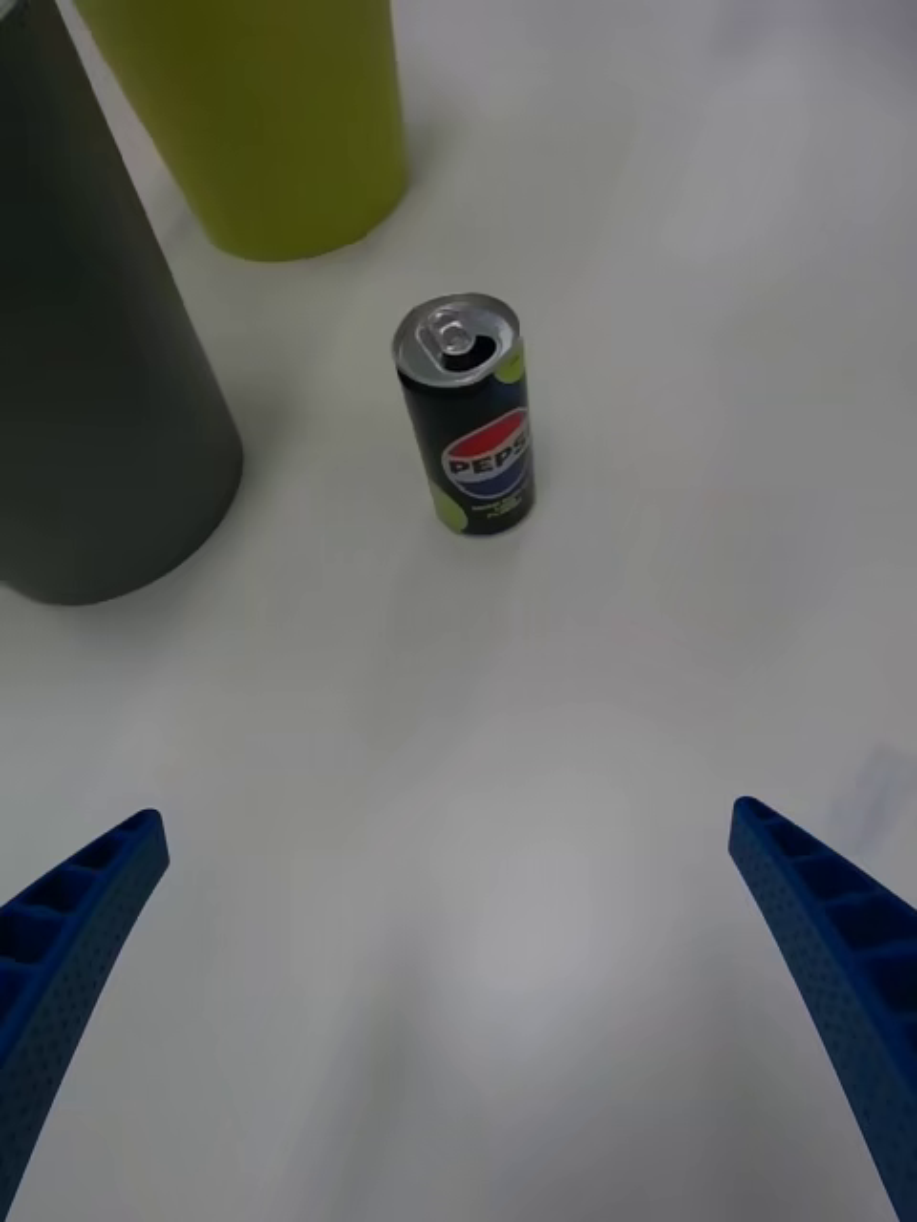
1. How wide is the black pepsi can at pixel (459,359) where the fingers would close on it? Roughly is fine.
The black pepsi can at pixel (459,359) is approximately 5 cm in width.
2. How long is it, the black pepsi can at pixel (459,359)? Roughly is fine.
The estimate for the length of the black pepsi can at pixel (459,359) is 11 cm.
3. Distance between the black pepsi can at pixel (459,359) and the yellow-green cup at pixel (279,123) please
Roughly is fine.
The black pepsi can at pixel (459,359) and the yellow-green cup at pixel (279,123) are 25 cm apart.
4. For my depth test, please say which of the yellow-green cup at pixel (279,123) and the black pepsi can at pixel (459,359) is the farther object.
Out of the yellow-green cup at pixel (279,123) and the black pepsi can at pixel (459,359), the one further from the camera is the yellow-green cup.
